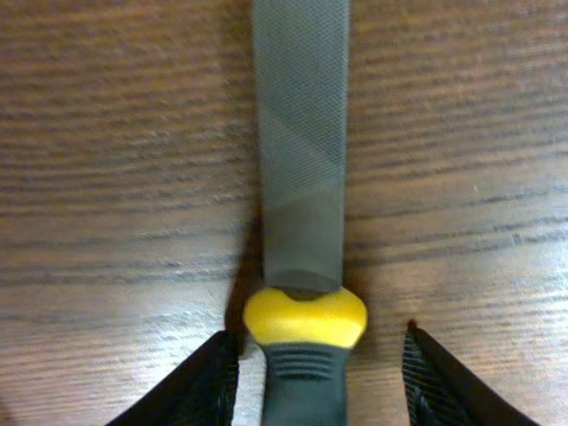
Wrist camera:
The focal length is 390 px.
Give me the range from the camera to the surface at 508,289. 3.3 inches
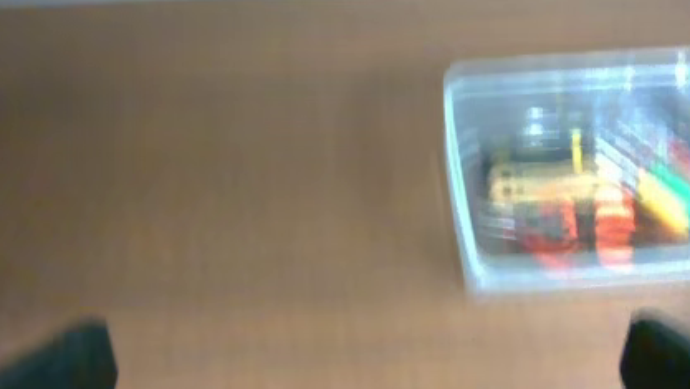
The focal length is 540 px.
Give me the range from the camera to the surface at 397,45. 24.2 inches
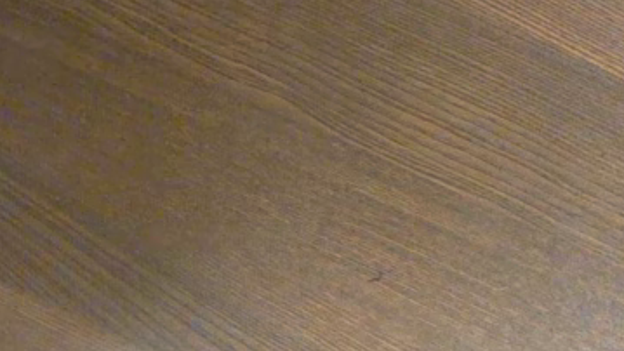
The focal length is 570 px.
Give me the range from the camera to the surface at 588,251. 13.0 inches
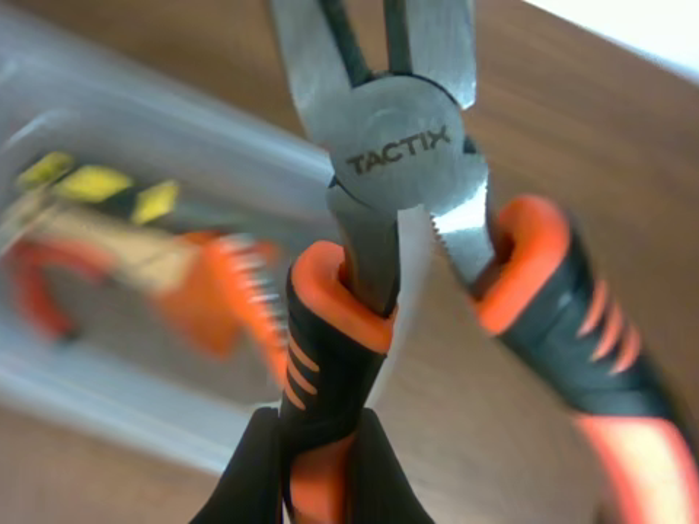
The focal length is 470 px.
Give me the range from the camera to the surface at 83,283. 13.2 inches
